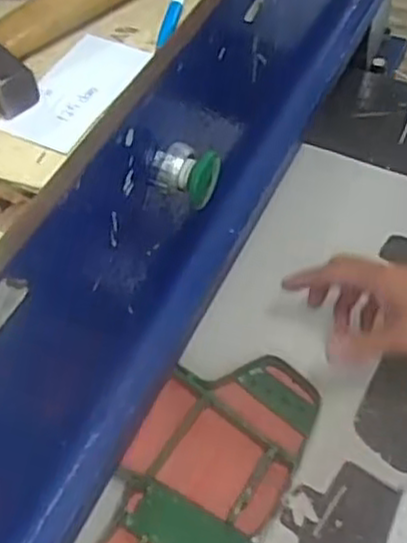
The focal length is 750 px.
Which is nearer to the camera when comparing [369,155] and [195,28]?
[195,28]

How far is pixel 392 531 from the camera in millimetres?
604

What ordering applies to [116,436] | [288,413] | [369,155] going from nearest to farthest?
[116,436] → [288,413] → [369,155]

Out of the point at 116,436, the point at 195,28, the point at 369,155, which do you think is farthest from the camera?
the point at 369,155

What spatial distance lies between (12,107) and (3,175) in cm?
4.3

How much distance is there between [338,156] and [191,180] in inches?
15.40

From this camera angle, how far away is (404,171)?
31.29 inches

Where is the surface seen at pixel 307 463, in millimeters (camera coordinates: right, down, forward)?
(82, 151, 602)

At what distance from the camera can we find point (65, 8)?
427 mm

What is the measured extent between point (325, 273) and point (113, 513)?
9.78 inches

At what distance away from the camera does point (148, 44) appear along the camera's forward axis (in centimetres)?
43.2

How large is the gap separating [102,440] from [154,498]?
106 mm

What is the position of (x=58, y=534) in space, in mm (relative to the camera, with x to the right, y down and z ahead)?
(-89, 160, 469)

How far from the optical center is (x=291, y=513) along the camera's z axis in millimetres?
590

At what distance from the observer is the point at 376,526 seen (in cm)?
58.6

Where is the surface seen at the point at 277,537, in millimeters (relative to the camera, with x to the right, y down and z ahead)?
(56, 200, 580)

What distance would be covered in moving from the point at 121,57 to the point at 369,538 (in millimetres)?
401

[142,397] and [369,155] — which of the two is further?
[369,155]

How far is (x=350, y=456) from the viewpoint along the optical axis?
0.605 meters

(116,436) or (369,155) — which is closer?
(116,436)

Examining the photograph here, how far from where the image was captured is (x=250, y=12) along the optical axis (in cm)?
49.8

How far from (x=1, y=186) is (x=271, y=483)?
0.320 meters

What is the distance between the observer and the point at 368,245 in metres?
0.753
